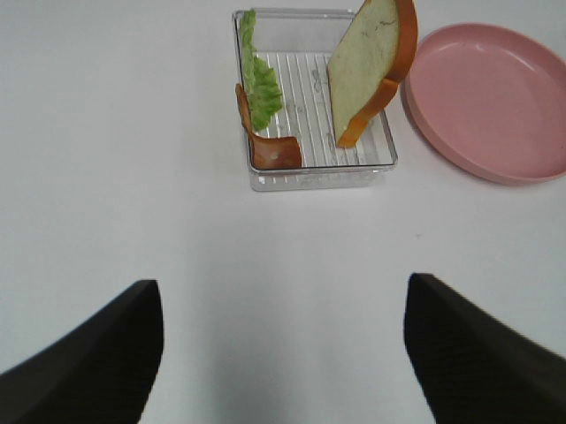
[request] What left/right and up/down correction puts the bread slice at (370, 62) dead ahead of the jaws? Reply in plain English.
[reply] 81 mm right and 43 mm up.
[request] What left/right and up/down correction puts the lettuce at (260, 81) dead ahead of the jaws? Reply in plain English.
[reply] 17 mm left and 19 mm up.
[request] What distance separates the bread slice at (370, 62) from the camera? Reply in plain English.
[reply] 381 mm.
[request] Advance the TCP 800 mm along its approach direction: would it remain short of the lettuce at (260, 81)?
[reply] nope
